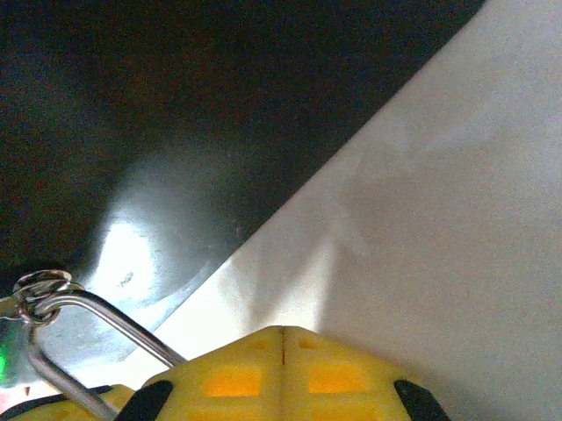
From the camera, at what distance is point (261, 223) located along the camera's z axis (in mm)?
112

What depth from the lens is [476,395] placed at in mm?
65

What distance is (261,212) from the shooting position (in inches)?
4.21

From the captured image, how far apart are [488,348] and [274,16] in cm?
7.3

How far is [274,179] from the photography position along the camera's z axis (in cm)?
9.5

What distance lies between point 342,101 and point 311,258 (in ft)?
0.141

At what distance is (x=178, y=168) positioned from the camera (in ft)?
0.269

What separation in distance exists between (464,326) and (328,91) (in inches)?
2.22

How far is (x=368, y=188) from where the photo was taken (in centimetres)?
8.4

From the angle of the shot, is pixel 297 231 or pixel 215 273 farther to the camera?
pixel 215 273

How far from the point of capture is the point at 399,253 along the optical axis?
78 mm

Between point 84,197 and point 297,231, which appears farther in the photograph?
point 297,231

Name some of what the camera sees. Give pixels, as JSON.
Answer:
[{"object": "padlock", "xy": [118, 325]}]

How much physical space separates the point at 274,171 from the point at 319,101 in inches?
0.91

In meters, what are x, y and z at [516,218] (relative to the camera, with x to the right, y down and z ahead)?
(0.042, 0.002, 0.062)

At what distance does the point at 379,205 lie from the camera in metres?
0.082

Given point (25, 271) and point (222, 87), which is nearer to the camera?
point (222, 87)

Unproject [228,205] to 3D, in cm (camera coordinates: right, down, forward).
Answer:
(-1.6, -0.1, 9.9)
